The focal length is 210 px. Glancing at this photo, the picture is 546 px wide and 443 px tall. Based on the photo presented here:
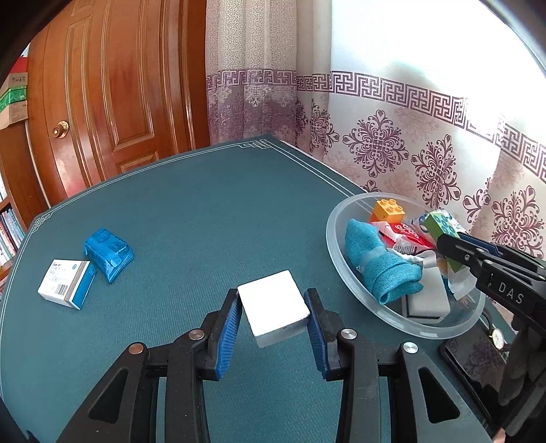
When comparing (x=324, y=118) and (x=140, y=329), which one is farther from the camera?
(x=324, y=118)

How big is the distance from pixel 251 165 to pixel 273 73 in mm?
299

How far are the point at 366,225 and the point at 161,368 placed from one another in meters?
0.217

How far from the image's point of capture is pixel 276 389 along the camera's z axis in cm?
13.3

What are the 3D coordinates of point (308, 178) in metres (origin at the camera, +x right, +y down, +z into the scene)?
(0.064, -0.115, 0.379)

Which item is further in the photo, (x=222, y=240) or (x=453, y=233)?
(x=222, y=240)

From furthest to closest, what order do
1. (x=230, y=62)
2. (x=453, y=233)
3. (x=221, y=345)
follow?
(x=230, y=62), (x=453, y=233), (x=221, y=345)

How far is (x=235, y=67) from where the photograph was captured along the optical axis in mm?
395

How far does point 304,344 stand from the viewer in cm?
16.3

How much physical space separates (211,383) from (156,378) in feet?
0.296

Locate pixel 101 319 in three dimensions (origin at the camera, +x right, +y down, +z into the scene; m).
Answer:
(-0.189, 0.087, 0.159)

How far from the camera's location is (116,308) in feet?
0.564

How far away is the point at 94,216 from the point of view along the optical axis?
0.952 ft

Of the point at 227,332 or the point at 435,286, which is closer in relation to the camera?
the point at 227,332

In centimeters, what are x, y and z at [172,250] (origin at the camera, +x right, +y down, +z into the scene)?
(-12.7, 1.4, 23.9)

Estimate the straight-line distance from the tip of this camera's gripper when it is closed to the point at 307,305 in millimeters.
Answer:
31

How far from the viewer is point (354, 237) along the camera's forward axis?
0.692 feet

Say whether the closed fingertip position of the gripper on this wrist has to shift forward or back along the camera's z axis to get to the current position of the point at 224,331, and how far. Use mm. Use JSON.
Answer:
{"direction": "back", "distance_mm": 47}

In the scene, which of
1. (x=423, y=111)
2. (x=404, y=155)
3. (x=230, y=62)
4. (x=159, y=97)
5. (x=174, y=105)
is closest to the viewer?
(x=423, y=111)

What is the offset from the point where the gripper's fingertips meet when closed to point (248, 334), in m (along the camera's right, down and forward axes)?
(-0.023, 0.048, 0.038)

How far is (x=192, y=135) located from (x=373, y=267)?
34.73 inches

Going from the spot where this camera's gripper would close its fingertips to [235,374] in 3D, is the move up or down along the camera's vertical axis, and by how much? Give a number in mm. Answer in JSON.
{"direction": "down", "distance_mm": 73}

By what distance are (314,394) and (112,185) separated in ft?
1.761

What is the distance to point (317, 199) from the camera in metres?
0.325

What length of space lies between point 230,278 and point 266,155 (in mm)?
339

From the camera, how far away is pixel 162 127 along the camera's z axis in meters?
0.681

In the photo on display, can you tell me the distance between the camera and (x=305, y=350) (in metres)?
0.158
